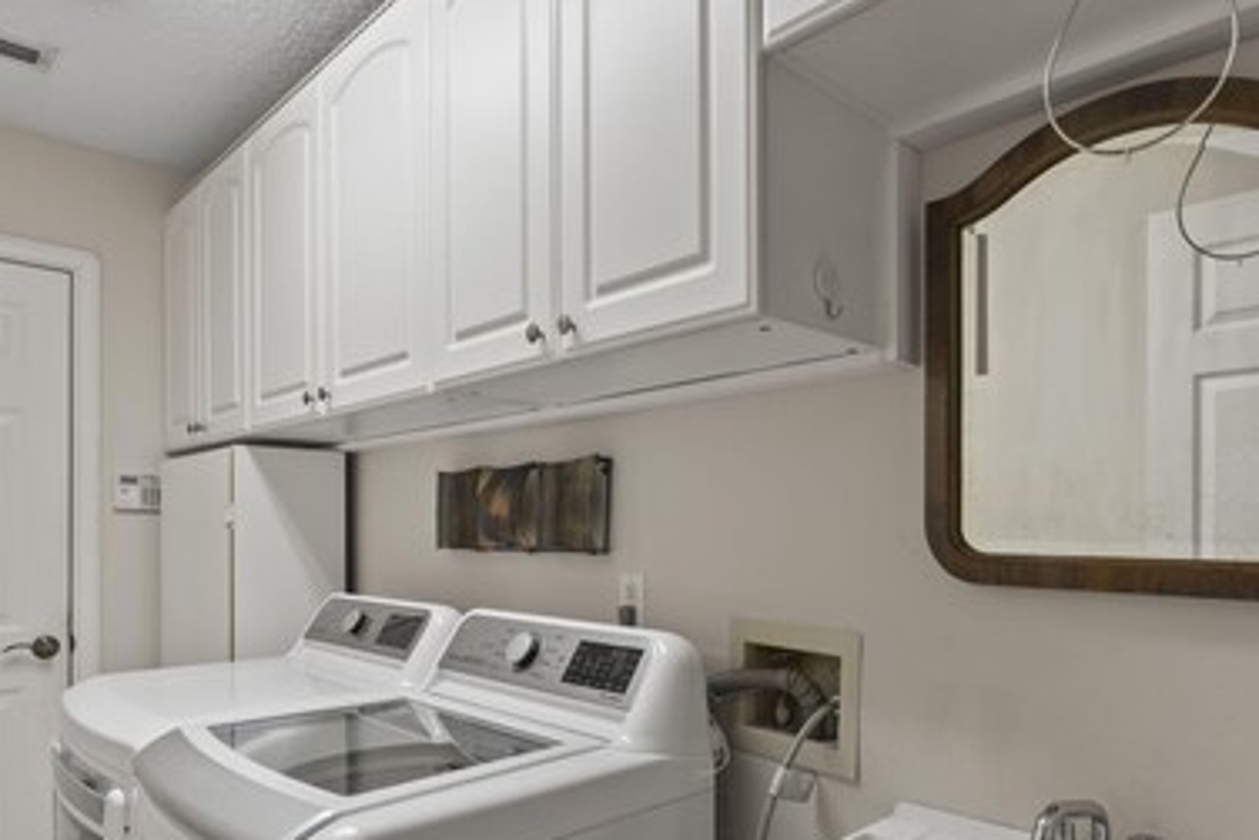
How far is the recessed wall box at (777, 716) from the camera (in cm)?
149.2
